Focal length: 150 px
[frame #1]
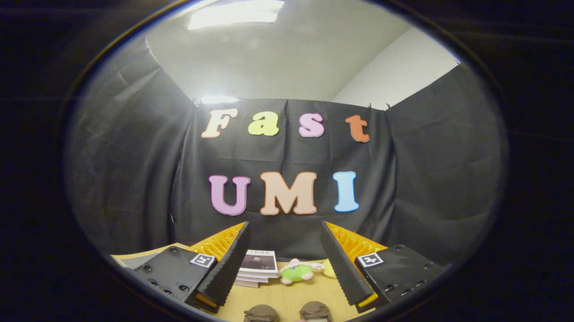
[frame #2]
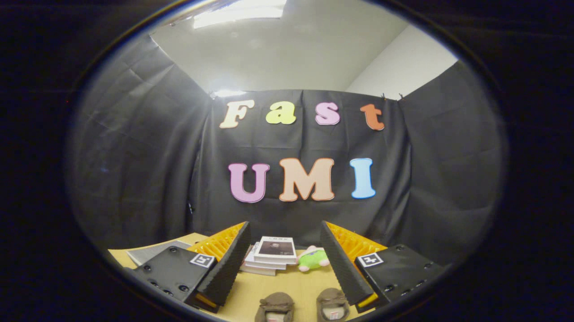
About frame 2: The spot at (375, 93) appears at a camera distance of 132.4 centimeters.
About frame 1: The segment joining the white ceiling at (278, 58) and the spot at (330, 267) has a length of 212.1 centimeters.
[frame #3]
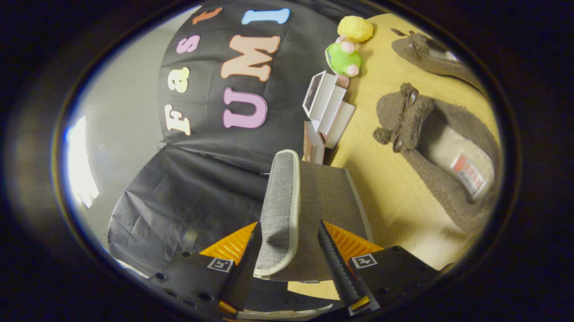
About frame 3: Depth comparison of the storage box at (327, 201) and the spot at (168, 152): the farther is the spot at (168, 152).
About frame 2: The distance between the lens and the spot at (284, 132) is 105.2 centimeters.
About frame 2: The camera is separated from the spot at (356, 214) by 86.0 centimeters.
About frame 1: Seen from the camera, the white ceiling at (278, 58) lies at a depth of 124.4 centimeters.
